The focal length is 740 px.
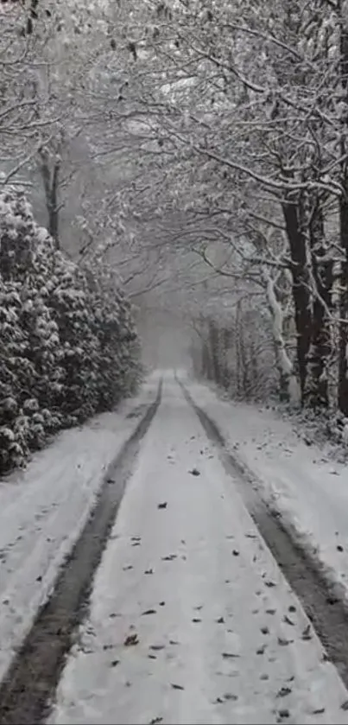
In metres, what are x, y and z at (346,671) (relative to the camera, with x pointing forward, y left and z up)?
(5.11, -1.20, -2.15)

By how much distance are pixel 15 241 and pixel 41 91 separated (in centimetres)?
358

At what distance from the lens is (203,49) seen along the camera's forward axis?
13.9 metres

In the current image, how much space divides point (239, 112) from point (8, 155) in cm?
547

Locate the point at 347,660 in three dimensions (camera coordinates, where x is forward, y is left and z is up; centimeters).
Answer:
(529, -125, -214)

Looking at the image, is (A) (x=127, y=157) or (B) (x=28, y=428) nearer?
(B) (x=28, y=428)

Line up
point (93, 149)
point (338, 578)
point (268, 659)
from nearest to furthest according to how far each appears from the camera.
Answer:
point (268, 659), point (338, 578), point (93, 149)

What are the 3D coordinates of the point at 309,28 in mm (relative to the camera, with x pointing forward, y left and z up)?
(13328, -2455, 6051)

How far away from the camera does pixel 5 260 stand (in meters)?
14.6

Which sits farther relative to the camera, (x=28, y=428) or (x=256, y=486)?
(x=28, y=428)

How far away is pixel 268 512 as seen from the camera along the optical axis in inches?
380

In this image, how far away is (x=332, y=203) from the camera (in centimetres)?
1916

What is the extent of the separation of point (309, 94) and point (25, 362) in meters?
7.35

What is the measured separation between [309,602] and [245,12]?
10171 mm

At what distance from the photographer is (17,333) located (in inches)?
549

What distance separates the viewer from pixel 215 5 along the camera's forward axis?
42.8 feet

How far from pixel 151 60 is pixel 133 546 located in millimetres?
11044

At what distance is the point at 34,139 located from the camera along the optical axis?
15.0 meters

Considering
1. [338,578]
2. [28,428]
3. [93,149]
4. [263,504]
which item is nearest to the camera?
[338,578]

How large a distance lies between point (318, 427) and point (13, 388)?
7.28 m

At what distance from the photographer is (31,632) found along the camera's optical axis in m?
5.91

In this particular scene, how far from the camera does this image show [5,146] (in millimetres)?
14516
